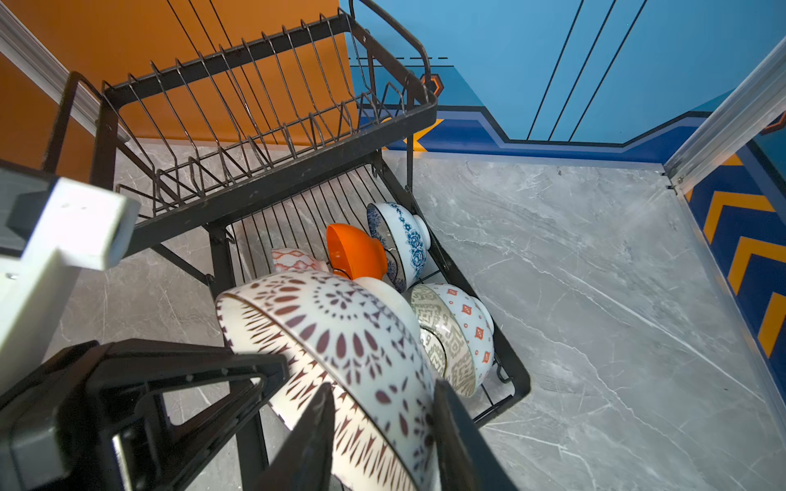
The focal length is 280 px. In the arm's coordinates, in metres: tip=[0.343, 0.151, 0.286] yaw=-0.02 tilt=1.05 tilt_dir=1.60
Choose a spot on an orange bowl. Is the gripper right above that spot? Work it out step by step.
Orange bowl: at (353, 250)
Spot straight below the gripper: (404, 419)
Gap right in the image ≈ -0.047 m
Gap up in the image ≈ 0.150 m
Image right, in the arm's axes = (cos(yaw), sin(yaw)) = (cos(-0.02), sin(-0.02)) = (1.000, -0.020)
Image up, in the arm's axes = (-sin(yaw), cos(yaw)) = (0.020, 1.000)
Move = gap right × image right + gap up × image up = -0.047 × (1.000, -0.020) + 0.150 × (0.020, 1.000) = (-0.044, 0.151) m
New position = tip + move = (0.343, 0.151) + (-0.044, 0.151) = (0.299, 0.302) m
Length of the move = √((-0.044)² + 0.151²) = 0.157 m
Lined up (within 0.02 m)? 0.157 ≥ 0.02, so no
